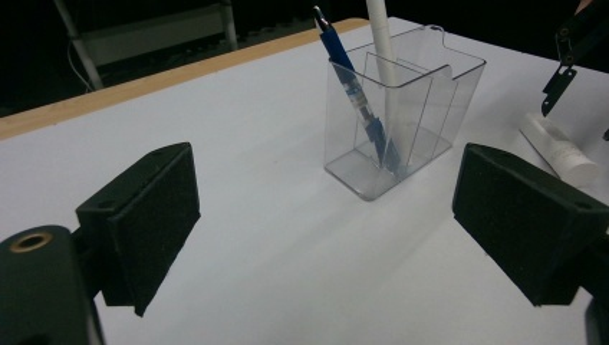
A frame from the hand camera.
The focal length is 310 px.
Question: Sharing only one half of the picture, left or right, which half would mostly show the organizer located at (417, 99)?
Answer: Right.

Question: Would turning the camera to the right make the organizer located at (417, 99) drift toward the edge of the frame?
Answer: No.

